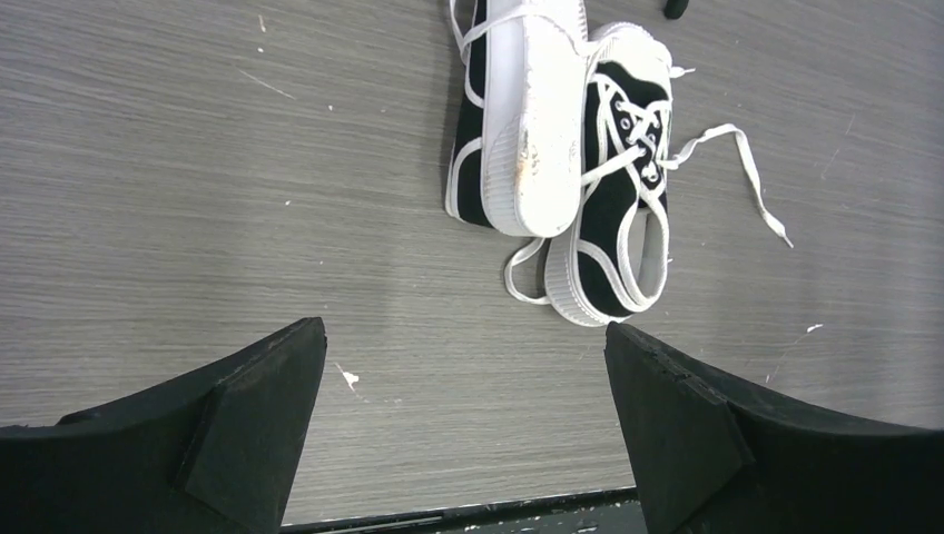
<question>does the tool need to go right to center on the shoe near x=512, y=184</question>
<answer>yep</answer>
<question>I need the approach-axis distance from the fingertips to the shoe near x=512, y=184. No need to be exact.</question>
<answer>around 15cm</answer>
